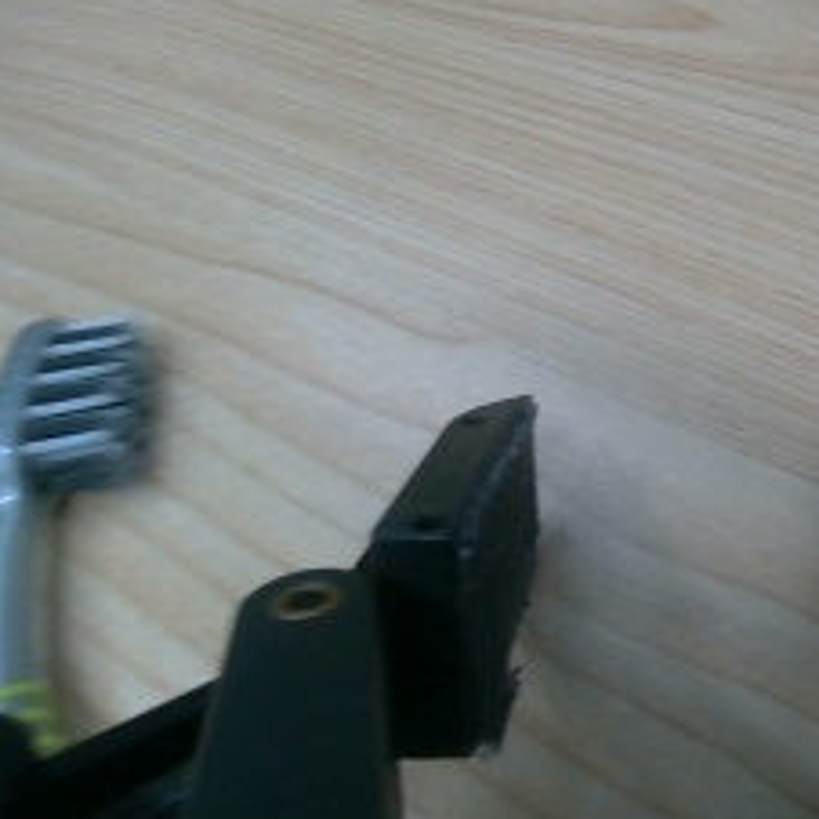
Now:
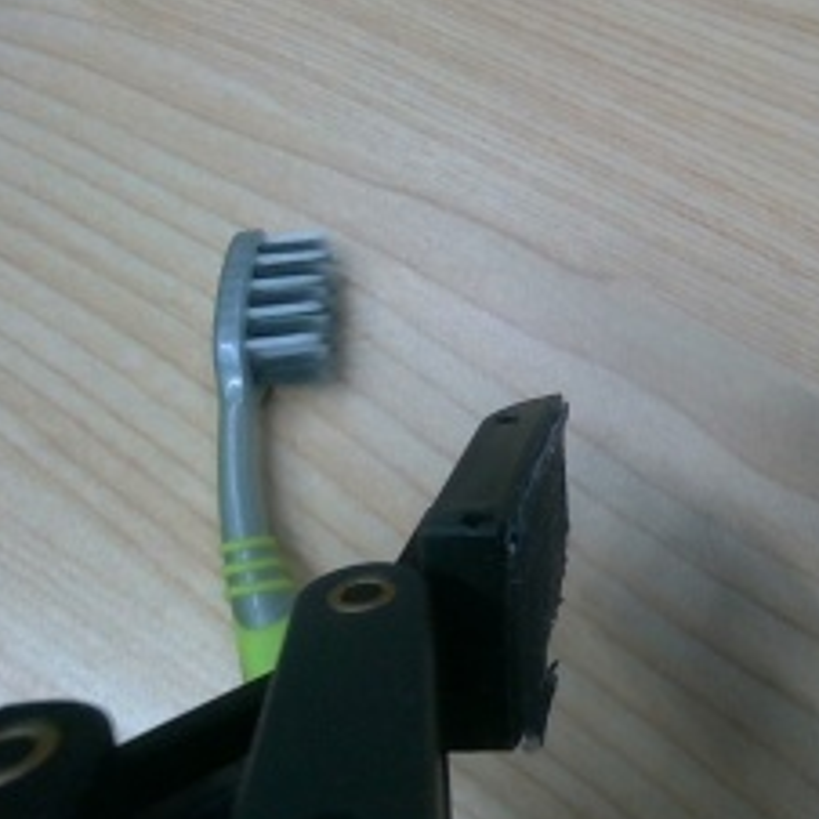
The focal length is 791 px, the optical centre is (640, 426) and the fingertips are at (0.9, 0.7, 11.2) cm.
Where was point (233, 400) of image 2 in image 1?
[6, 516]
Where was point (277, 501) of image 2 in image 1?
[63, 633]
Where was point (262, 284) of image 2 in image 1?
[49, 378]
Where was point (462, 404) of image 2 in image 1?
[293, 498]
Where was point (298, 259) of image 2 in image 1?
[95, 347]
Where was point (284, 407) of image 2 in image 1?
[82, 519]
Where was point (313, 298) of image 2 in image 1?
[108, 391]
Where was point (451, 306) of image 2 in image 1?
[285, 387]
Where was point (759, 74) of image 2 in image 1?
[631, 113]
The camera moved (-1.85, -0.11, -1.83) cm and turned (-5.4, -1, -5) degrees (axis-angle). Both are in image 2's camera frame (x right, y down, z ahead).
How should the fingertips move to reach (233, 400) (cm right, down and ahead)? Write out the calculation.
In image 1: (6, 516)
Lens distortion: small
Without the rotation = (6, 516) rotated by (5.4, 1, 5) degrees = (28, 386)
Disparity in x = 28 - 233 = -205 px
Pixels from centre = 28 - 640 = -612 px
Depth = (focal length * move right - pixels from centre * move ahead) / disparity = (791 * (-1.85) - (-612) * (-1.83)) / (-205) = (-1463.35 - 1119.96) / (-205) = -2583.31 / (-205) = 12.6 cm
Right of the camera = (x - centre x) * depth / focal length = (233 - 640) * 12.6 / 791 = -6.5 cm
Down from the camera = (y - centre y) * depth / focal length = (400 - 426) * 12.6 / 791 = -0.4 cm
From the fingertips = (right, down, depth) - fingertips = (-6.5, -0.4, 12.6) - (0.9, 0.7, 11.2) = (-7.4, -1.1, 1.4) cm
Would the fingertips close on that exact spot? no
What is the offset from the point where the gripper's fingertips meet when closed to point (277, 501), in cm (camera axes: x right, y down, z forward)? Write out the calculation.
In image 1: (63, 633)
Lens distortion: small
Without the rotation = (63, 633) rotated by (5.4, 1, 5) degrees = (81, 505)
Disparity in x = 81 - 277 = -196 px
Pixels from centre = 81 - 640 = -559 px
Depth = (focal length * move right - pixels from centre * move ahead) / disparity = (791 * (-1.85) - (-559) * (-1.83)) / (-196) = (-1463.35 - 1022.97) / (-196) = -2486.32 / (-196) = 12.7 cm
Right of the camera = (x - centre x) * depth / focal length = (277 - 640) * 12.7 / 791 = -5.8 cm
Down from the camera = (y - centre y) * depth / focal length = (501 - 426) * 12.7 / 791 = 1.2 cm
From the fingertips = (right, down, depth) - fingertips = (-5.8, 1.2, 12.7) - (0.9, 0.7, 11.2) = (-6.7, 0.5, 1.5) cm
Would the fingertips close on that exact spot? no
